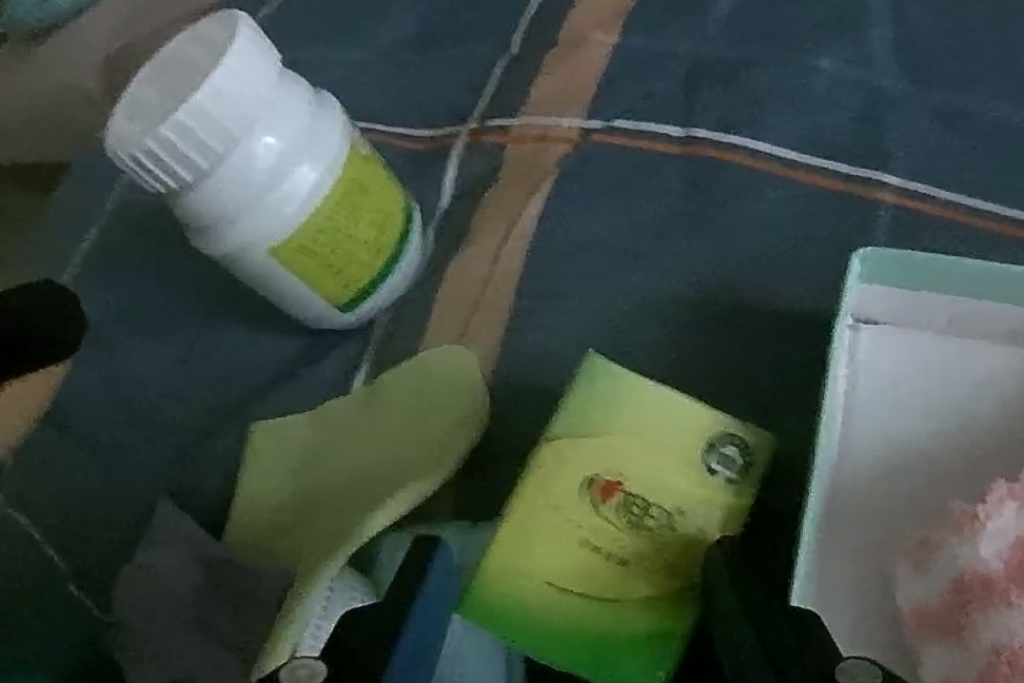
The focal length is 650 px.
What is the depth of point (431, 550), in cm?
10.3
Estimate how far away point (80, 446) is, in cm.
21.5
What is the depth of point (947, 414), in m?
0.14
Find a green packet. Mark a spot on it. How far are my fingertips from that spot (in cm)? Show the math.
Where the fingertips would meet: pixel (578, 559), depth: about 12.9 cm
Green packet: pixel (588, 577), depth: about 12.7 cm
Ahead = object depth - fingertip depth = 12.7 - 12.9 = -0.2 cm
Right of the fingertips: about 0.2 cm
Down from the fingertips: about 0.3 cm
Total distance = sqrt(ahead^2 + right^2 + down^2) = sqrt((-0.2)^2 + 0.2^2 + 0.3^2) = 0.4 cm
